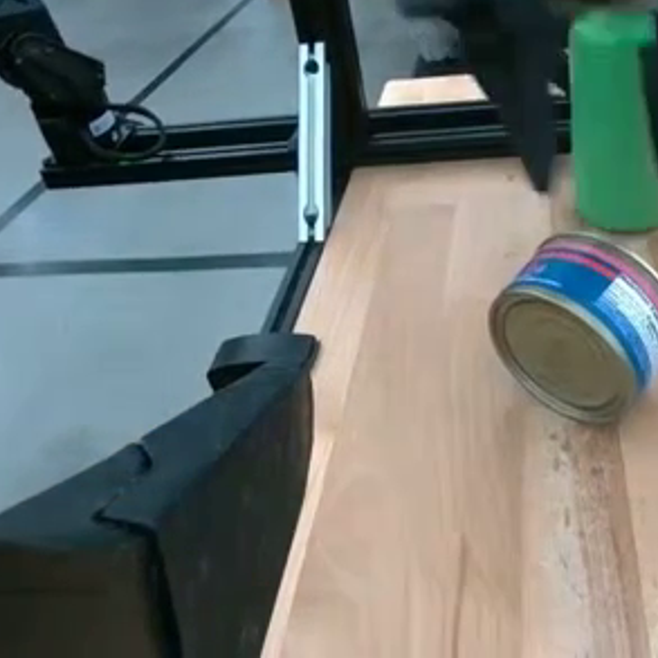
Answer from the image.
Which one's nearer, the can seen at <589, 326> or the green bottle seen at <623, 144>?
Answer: can
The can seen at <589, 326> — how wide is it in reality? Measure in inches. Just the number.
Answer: 3.1
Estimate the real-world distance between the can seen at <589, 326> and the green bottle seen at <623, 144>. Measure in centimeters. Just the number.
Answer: 17.5
